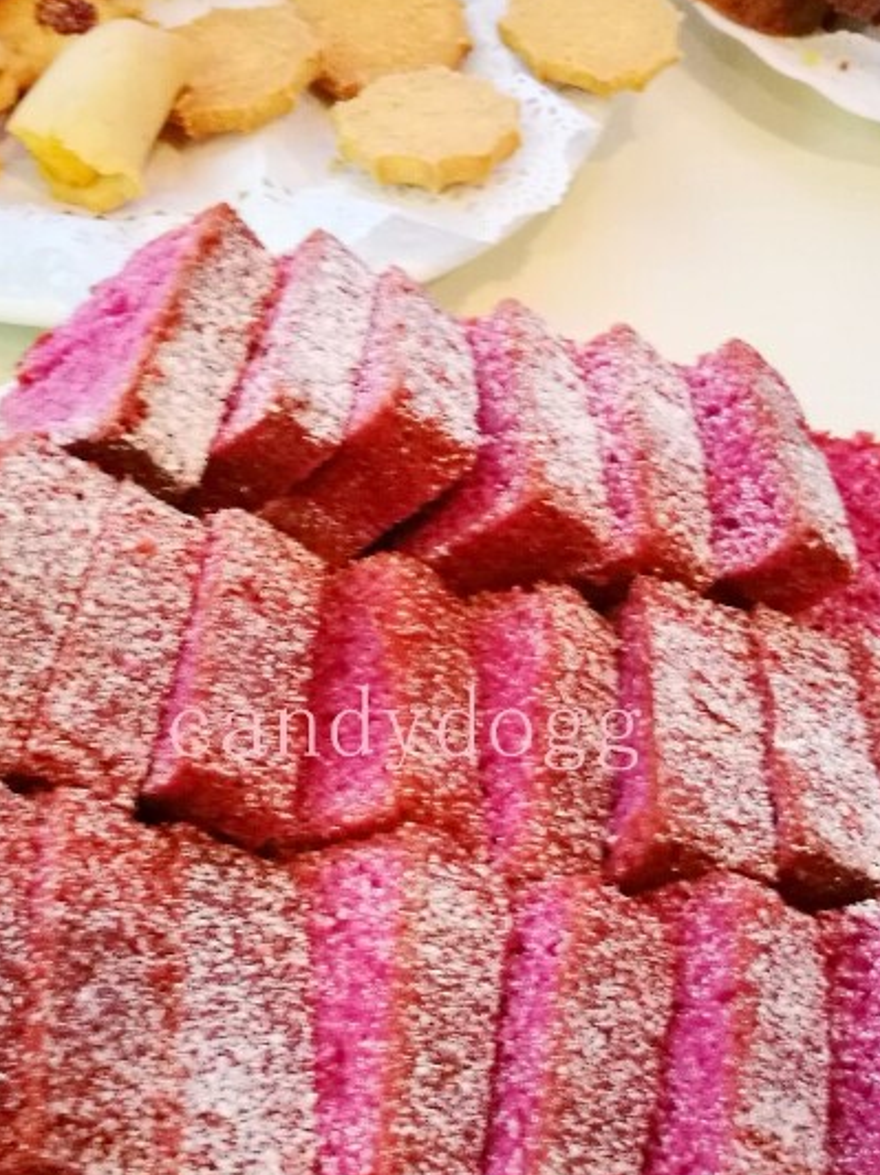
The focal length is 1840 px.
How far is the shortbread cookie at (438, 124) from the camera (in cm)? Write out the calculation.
Edges: (334, 131), (521, 131)
Actual size ≈ 5.7 cm
Apparent size = 521 - 334 = 187 px
Depth = focal length * actual size / apparent size = 1840 * 5.7 / 187 = 56.1 cm
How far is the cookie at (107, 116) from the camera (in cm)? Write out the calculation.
Edges: (132, 18), (61, 202)
Actual size ≈ 5.5 cm
Apparent size = sqrt((132 - 61)^2 + (202 - 18)^2) = 197 px
Depth = focal length * actual size / apparent size = 1840 * 5.5 / 197 = 51.4 cm
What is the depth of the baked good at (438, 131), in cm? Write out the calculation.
Edges: (333, 130), (520, 130)
Actual size ≈ 5.7 cm
Apparent size = 520 - 333 = 187 px
Depth = focal length * actual size / apparent size = 1840 * 5.7 / 187 = 56.1 cm
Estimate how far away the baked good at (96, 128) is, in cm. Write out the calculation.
Edges: (135, 19), (64, 204)
Actual size ≈ 5.5 cm
Apparent size = sqrt((135 - 64)^2 + (204 - 19)^2) = 198 px
Depth = focal length * actual size / apparent size = 1840 * 5.5 / 198 = 51.1 cm
